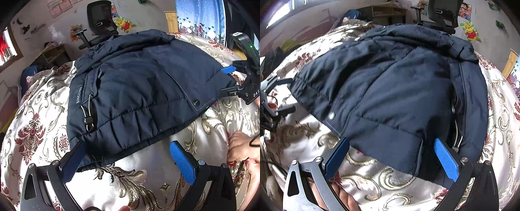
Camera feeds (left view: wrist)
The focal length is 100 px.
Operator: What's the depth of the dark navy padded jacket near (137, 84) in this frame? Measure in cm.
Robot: I'd say 13.4 cm.
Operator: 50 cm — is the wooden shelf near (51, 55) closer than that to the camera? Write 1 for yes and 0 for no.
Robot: 0
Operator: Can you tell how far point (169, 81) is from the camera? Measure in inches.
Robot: Around 5.9 in.
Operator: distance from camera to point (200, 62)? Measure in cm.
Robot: Maybe 15.1 cm.
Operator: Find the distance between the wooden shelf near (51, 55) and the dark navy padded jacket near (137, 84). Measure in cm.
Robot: roughly 137.0 cm
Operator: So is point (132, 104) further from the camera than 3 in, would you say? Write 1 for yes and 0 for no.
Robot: 1
